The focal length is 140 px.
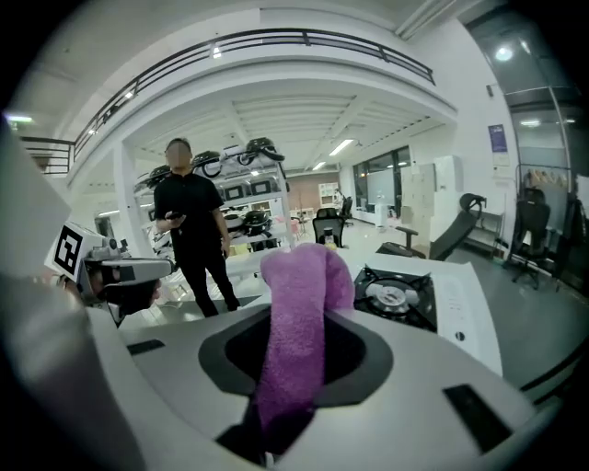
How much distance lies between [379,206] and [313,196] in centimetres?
256.0

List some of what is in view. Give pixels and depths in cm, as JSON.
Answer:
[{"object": "cloth", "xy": [297, 316], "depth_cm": 7.5}, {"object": "stove", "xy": [395, 297], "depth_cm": 27.7}]

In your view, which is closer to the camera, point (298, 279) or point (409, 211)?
point (298, 279)

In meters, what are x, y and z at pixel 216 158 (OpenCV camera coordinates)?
(-0.872, -0.836, 1.247)

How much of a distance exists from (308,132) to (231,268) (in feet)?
10.759

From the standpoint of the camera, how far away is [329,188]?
5319 millimetres

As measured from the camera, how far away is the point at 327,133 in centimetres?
292.2

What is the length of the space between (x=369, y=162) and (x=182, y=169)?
5765 mm

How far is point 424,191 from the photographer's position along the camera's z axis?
2.185 m

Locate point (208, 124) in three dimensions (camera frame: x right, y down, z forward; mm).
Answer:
(-1515, -1895, 1718)

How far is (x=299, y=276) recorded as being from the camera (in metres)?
0.087

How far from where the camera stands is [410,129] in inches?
88.53

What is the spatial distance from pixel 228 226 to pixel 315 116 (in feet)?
8.255

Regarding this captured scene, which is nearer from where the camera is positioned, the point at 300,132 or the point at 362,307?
the point at 362,307

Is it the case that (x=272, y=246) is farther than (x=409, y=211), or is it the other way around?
(x=409, y=211)

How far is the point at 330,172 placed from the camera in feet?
17.144

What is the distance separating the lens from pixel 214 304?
1.533 m

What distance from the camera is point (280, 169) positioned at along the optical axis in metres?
1.296
